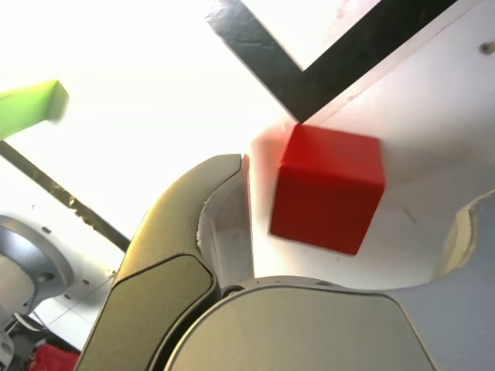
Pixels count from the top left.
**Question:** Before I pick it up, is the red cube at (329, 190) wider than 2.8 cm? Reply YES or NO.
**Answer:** YES.

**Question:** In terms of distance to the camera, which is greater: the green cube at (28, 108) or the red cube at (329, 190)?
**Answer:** green cube

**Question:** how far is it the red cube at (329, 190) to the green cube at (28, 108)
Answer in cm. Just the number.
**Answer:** 17.4

